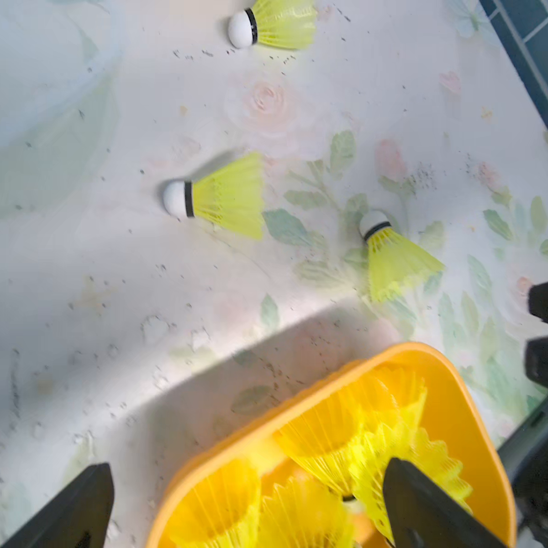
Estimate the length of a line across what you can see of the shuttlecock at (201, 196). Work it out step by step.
True size ≈ 7.9 cm
Endpoints: (163, 197), (261, 196)
Size in pixels = √((261 − 163)² + (197 − 196)²) = 98 px
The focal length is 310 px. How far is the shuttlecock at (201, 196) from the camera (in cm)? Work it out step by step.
Depth = focal length × true size / size in pixels = 310 × 7.9 / 98 = 25.0 cm
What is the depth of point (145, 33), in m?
0.271
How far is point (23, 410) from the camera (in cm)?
19.6
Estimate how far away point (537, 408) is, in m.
0.345
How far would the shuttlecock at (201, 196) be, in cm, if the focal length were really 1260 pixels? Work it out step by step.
Depth = focal length × true size / size in pixels = 1260 × 7.9 / 98 = 101.6 cm
